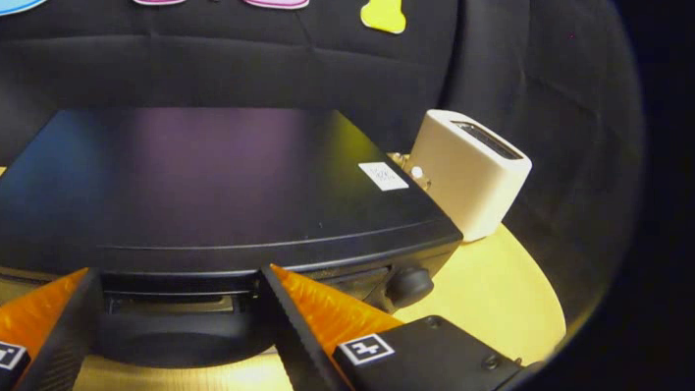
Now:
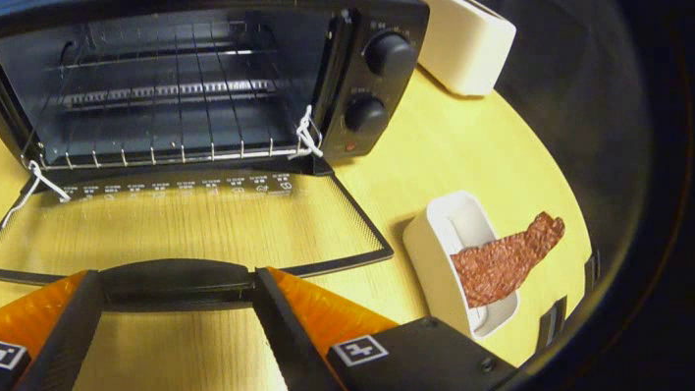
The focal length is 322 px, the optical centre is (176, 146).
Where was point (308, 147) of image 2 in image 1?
hidden
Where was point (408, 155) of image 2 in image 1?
hidden
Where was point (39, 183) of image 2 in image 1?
hidden
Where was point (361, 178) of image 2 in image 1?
hidden
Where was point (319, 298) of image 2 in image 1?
on the gripper
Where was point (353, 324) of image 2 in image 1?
on the gripper
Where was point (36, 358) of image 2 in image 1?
on the gripper
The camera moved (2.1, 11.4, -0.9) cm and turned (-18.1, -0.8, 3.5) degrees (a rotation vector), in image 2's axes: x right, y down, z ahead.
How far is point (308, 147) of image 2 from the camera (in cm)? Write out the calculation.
In image 1: hidden, so can't triangulate
Depth ~ 25.8 cm
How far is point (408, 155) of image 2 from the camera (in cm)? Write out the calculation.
In image 1: hidden, so can't triangulate
Depth ~ 29.0 cm
